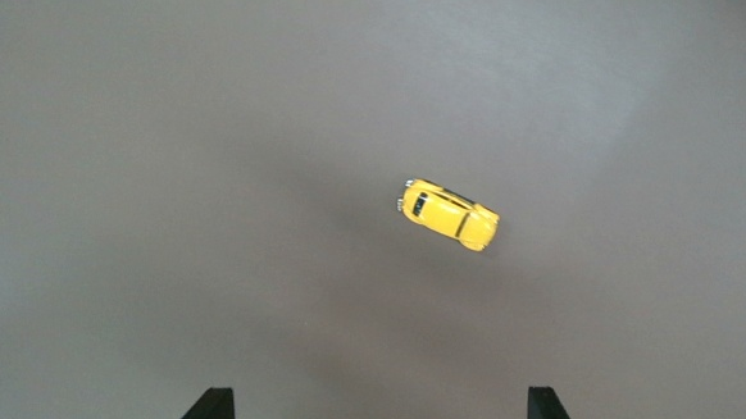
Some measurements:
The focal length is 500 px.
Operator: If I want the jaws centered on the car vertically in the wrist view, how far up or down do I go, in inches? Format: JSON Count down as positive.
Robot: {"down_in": -1.5}
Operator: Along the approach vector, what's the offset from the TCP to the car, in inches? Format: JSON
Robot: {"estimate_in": 14.1}
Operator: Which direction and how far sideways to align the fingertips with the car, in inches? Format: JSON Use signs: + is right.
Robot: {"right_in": 0.9}
